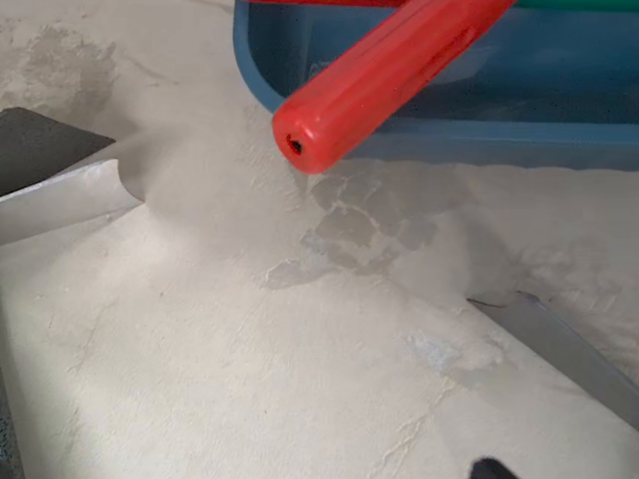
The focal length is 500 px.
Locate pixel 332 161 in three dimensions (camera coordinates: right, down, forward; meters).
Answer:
(0.003, -0.024, 0.165)

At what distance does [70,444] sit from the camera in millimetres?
262

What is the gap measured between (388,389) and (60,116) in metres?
0.257

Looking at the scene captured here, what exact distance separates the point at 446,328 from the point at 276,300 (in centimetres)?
8.7

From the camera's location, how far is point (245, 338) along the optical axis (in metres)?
0.273

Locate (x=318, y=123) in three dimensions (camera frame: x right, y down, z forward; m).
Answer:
(-0.002, -0.034, 0.158)

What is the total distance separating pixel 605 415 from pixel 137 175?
26.9cm

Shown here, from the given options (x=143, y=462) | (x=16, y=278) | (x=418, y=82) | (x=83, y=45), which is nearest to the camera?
(x=418, y=82)

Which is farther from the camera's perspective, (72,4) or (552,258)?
(72,4)

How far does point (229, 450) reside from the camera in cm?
25.9

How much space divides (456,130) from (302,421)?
15.0cm

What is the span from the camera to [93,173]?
0.257 metres

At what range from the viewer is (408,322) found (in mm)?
272

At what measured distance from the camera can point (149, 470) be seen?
0.846 feet

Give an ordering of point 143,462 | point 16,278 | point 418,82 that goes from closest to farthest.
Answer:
point 418,82 < point 143,462 < point 16,278

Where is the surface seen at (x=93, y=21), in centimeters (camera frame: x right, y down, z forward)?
(-16.0, -14.4, 32.9)

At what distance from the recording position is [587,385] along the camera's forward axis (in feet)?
0.835

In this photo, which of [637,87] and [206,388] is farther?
[637,87]

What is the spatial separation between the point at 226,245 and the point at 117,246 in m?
0.068

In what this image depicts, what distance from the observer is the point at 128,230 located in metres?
0.291

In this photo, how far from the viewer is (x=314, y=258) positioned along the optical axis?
0.925ft

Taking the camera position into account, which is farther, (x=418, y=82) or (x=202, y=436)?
(x=202, y=436)

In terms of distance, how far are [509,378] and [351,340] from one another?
2.95 inches
